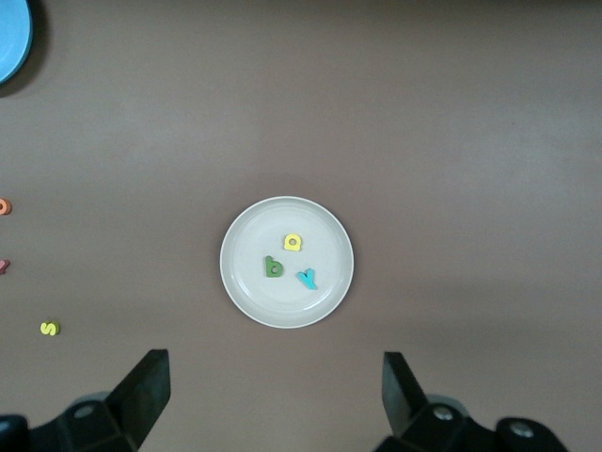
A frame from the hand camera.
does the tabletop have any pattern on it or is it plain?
it looks plain, with no printed pattern, just some soft shadows.
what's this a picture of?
it's a view of a table with a pale round plate holding a few colorful letters, with dark gripper parts at the bottom edge.
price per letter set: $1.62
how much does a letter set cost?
a letter set costs $1.62.
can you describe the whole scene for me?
a pale round plate sits near the middle of a plain grayish-brown surface with yellow, green and blue letter shapes on it. a few more small colorful pieces lie over on the left, and part of a blue round object shows in the top left corner. two dark gripper fingers reach in from the bottom.
Estimate how far from the lens the spot at pixel (571, 342) is.
56.5 centimetres.
